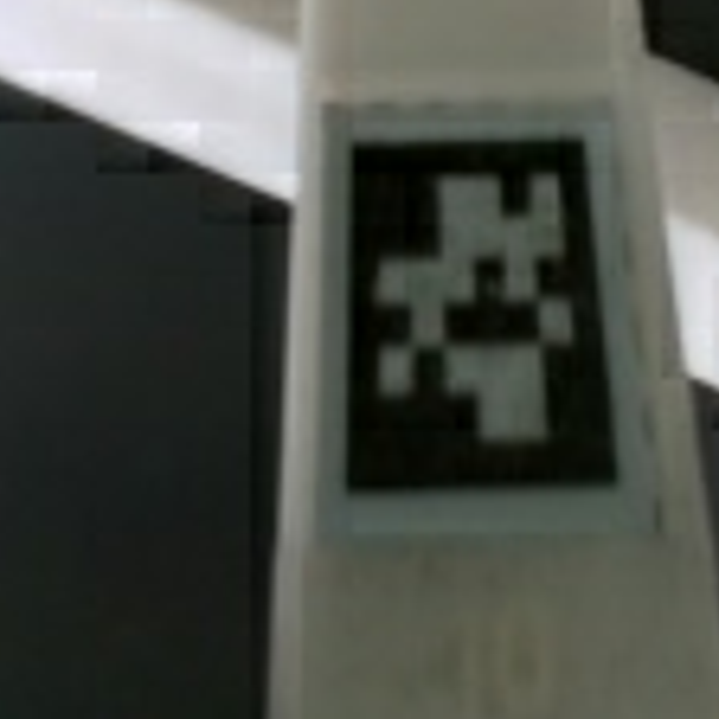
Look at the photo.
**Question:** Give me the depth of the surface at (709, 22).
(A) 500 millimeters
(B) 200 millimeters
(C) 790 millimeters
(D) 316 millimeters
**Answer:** B

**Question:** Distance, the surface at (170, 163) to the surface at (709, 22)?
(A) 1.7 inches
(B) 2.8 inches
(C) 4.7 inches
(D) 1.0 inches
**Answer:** C

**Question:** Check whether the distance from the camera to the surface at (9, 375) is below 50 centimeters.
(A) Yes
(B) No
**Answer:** A

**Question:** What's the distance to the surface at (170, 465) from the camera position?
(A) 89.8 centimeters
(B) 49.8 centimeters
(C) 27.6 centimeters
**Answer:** C

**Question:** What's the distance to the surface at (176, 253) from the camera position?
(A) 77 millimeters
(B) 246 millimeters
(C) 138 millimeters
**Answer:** B

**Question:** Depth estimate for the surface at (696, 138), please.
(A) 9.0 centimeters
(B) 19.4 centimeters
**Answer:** B

